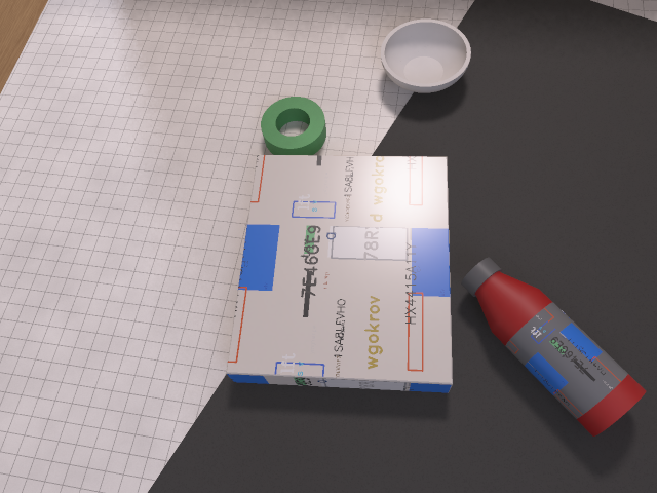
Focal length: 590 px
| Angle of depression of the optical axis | 64 deg |
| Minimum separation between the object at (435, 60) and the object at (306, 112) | 0.069 meters |
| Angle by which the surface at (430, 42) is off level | 44 deg |
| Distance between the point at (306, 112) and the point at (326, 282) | 0.177 meters |
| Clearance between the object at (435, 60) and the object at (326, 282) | 0.075 meters |
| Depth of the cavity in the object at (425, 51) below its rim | 0.026 meters |
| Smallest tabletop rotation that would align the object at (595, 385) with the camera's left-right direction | 52 deg |
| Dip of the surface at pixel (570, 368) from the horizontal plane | 26 deg |
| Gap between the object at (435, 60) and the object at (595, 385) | 0.173 meters |
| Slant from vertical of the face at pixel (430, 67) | 90 deg |
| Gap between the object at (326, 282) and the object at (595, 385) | 0.009 meters |
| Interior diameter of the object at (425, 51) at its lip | 0.076 meters |
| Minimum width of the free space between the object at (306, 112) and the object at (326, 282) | 0.014 meters |
